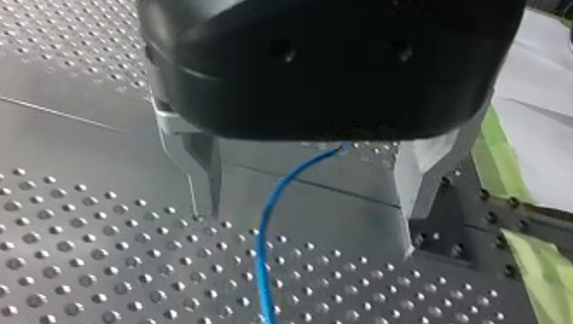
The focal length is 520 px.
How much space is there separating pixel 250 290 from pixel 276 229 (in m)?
0.06

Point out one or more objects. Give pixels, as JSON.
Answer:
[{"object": "blue cable", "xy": [263, 267]}]

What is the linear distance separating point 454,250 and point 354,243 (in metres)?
0.08

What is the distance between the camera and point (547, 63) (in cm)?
86.3

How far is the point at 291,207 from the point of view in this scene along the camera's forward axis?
392mm

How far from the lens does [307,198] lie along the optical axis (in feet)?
1.33

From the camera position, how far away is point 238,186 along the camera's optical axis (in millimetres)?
392

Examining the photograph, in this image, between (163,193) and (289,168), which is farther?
(289,168)

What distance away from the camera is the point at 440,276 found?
1.252 feet

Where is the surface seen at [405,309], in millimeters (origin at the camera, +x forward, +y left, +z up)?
(348, -79, -97)

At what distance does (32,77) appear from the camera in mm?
419

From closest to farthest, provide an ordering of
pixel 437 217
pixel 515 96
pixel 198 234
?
1. pixel 198 234
2. pixel 437 217
3. pixel 515 96

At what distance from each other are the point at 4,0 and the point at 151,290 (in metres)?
0.35

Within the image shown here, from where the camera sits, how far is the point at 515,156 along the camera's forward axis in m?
0.55

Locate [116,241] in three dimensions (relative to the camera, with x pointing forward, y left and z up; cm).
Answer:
(32.0, 10.5, -4.9)

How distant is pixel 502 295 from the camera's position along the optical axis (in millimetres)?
384

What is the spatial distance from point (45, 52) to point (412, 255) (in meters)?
0.35

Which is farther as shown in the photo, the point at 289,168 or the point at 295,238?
the point at 289,168
